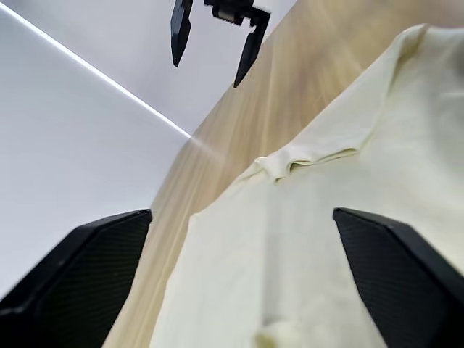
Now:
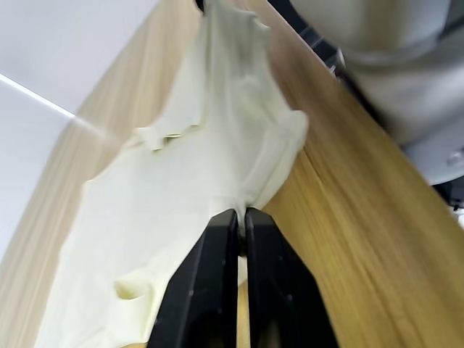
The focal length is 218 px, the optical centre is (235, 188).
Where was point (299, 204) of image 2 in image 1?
out of view
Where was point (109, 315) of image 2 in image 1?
out of view
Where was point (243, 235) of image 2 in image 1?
on the gripper
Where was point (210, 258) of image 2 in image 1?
on the gripper
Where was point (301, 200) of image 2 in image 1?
out of view
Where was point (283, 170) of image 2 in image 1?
out of view
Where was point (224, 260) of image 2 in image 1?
on the gripper
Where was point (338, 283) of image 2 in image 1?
out of view
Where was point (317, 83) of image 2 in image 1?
out of view
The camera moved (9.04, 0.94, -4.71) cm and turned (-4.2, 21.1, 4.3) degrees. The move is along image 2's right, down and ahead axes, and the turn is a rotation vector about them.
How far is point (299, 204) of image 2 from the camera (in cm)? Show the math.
In image 1: out of view, so can't triangulate
Estimated depth ≈ 14.0 cm
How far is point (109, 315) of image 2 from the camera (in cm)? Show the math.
In image 1: out of view, so can't triangulate
Estimated depth ≈ 21.0 cm
